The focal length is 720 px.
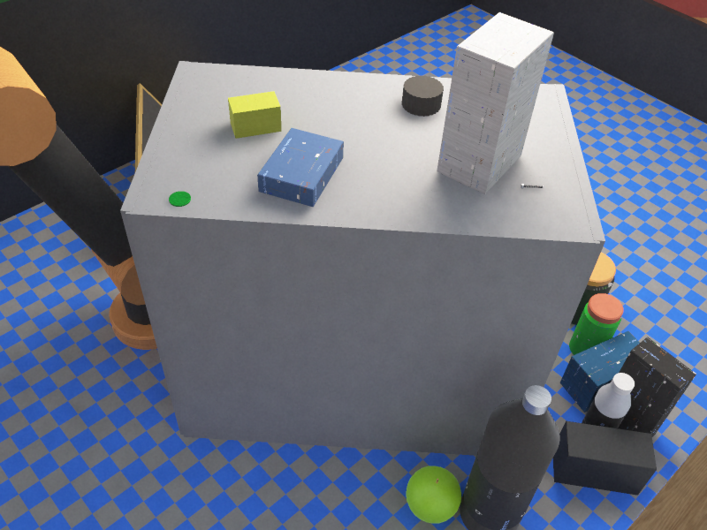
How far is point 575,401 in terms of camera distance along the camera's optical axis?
118.7 centimetres

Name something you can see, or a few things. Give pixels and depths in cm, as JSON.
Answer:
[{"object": "bottle", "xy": [611, 403], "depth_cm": 105.3}, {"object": "jar", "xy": [596, 322], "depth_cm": 116.8}, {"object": "box", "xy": [653, 386], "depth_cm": 104.8}]

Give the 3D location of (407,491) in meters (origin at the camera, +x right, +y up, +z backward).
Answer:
(0.077, -0.322, -1.022)

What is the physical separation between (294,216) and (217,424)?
0.447 metres

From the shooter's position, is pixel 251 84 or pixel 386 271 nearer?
pixel 386 271

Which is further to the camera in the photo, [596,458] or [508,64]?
[596,458]

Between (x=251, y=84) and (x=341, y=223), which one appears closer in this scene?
(x=341, y=223)

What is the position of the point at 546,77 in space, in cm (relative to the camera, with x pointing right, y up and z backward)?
(49.6, 48.2, -185.1)

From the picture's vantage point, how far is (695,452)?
6.088ft

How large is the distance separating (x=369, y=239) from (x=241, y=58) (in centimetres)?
97.4

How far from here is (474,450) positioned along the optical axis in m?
1.105

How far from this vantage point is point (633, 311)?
4.353 feet

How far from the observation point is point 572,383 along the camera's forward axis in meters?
1.180

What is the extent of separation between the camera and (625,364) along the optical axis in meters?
1.073

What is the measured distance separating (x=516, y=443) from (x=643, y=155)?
103.5 centimetres

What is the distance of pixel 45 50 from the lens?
1.281 metres

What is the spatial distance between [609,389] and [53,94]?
3.595 feet

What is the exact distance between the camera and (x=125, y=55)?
4.591ft
